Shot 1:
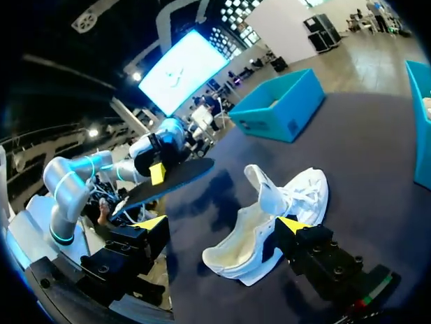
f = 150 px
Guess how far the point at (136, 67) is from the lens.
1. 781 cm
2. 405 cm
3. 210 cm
2

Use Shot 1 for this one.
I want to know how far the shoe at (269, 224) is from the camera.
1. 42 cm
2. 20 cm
2

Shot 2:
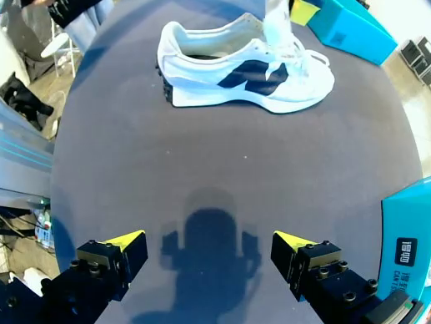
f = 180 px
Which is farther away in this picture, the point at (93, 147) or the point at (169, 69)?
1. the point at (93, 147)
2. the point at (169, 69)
1

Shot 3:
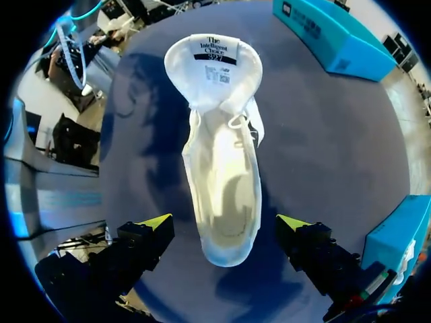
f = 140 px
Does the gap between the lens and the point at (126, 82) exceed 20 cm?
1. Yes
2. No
1

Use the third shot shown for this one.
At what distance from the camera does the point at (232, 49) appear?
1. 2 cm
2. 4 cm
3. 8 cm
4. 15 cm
3

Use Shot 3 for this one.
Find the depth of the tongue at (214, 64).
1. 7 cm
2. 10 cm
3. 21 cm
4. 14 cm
2

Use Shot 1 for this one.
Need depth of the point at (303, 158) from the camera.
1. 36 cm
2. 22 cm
1

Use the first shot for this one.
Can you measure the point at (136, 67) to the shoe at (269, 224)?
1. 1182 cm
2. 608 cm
2

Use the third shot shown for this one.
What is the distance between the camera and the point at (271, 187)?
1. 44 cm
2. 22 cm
2

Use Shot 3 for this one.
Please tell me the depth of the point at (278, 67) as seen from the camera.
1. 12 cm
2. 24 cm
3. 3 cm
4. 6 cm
2

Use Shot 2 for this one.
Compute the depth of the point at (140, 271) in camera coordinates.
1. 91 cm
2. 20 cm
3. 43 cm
2

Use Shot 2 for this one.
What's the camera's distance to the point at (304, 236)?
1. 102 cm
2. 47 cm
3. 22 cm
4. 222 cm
3

